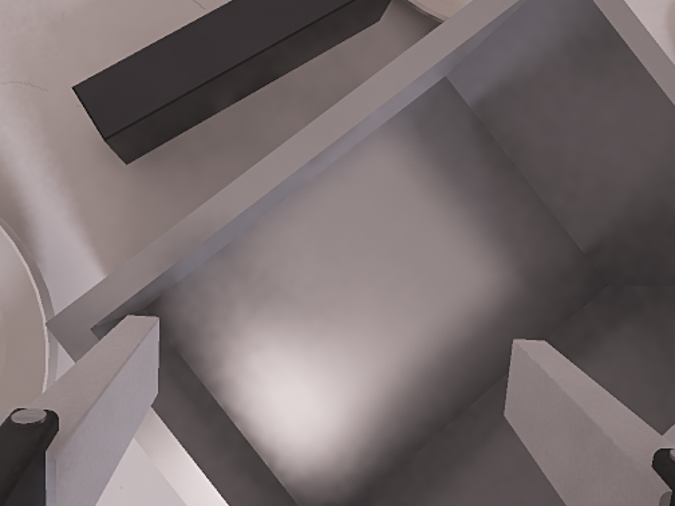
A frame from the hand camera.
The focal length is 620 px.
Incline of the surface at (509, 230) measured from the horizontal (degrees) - 0 deg
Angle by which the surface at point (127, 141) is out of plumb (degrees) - 0 deg
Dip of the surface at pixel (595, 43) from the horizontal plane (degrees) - 90 deg
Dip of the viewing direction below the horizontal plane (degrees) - 80 deg
